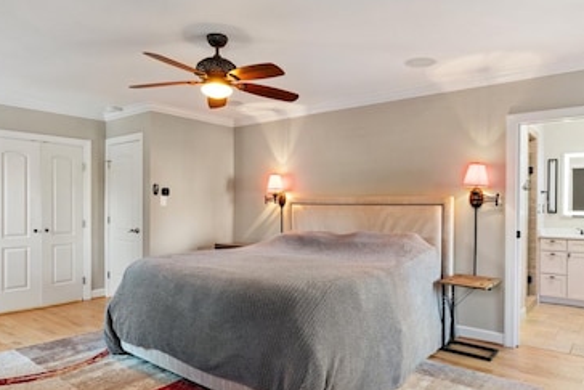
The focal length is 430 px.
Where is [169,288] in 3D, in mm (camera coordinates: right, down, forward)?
(-864, 664, 3127)

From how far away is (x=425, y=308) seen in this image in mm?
3531

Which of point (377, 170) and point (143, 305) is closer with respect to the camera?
point (143, 305)

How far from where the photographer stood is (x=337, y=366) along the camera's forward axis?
2453mm

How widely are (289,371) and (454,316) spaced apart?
2355mm

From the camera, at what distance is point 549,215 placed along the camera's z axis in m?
5.72

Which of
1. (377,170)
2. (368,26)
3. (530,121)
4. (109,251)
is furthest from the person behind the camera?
(109,251)

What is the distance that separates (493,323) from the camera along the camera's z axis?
12.8ft

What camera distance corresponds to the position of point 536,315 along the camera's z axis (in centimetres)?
482

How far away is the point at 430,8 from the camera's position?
8.65 feet

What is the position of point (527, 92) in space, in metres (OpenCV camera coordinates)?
(2.08, -0.91, 3.74)

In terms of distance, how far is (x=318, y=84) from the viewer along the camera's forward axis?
14.4 feet

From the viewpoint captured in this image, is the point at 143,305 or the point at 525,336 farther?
the point at 525,336

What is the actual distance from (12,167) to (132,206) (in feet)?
4.48

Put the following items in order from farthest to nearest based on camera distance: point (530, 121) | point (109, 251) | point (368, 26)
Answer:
point (109, 251) > point (530, 121) > point (368, 26)

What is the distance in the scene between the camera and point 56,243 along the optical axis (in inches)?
219

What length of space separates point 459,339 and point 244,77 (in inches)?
121

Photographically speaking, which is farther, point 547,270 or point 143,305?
point 547,270

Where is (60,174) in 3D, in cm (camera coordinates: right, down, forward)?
(-288, -26, 558)

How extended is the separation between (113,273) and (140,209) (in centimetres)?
109

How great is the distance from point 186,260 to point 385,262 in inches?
62.6

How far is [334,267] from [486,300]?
177cm

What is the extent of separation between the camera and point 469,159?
408cm
